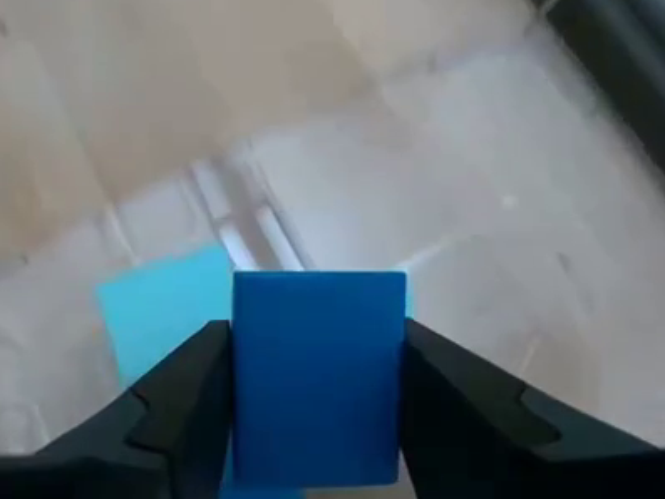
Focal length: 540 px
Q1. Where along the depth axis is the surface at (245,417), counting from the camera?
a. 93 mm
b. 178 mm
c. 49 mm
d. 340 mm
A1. a.

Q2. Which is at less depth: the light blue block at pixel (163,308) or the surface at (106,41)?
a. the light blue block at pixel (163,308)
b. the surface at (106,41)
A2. a.

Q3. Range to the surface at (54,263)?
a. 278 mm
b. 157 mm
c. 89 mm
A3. b.

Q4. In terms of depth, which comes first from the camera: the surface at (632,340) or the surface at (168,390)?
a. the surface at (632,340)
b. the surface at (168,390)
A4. b.

